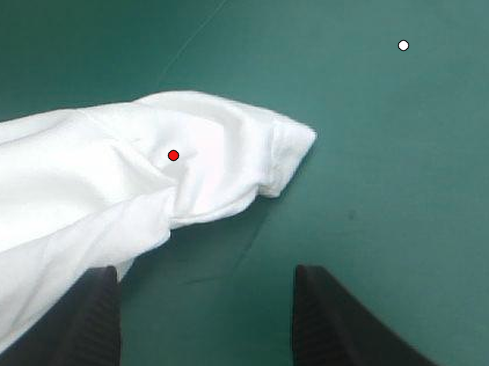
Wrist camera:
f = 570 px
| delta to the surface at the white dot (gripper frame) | 8.9 cm to the right, 3.0 cm up, 14.8 cm forward |
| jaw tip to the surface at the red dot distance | 10.7 cm |
